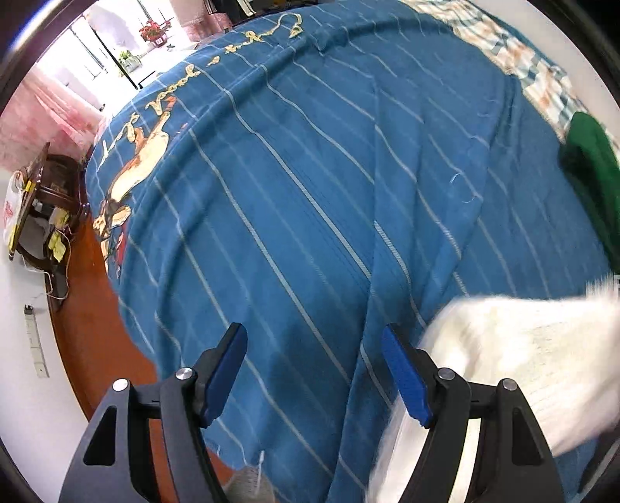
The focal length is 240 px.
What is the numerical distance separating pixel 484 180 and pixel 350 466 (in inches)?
13.26

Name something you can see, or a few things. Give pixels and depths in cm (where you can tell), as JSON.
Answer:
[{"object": "orange floor", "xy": [85, 341]}, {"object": "bright window", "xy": [116, 47]}, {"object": "dark wooden stand", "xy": [47, 217]}, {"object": "blue striped bedspread", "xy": [310, 194], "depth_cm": 21.9}, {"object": "green garment", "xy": [593, 174]}]

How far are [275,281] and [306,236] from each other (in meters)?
0.049

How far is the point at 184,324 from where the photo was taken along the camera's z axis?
0.193 metres

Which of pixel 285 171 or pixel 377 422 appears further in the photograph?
pixel 285 171

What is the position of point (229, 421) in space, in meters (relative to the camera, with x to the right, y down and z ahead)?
(-0.077, 0.146, 0.174)

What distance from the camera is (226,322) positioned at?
193 millimetres

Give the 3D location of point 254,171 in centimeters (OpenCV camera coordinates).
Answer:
(-5.9, -9.3, 22.1)

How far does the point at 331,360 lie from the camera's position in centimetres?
18.7

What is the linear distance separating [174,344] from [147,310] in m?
0.051

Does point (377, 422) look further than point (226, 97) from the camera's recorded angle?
No

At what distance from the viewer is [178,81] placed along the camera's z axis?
0.832 ft

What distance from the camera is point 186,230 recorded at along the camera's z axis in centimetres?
21.1

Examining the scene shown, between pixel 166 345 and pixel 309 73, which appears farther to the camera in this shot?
pixel 309 73

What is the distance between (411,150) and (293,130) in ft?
0.429

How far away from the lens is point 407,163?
0.723ft

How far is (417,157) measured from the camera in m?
0.221

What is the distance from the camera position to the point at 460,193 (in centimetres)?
21.4
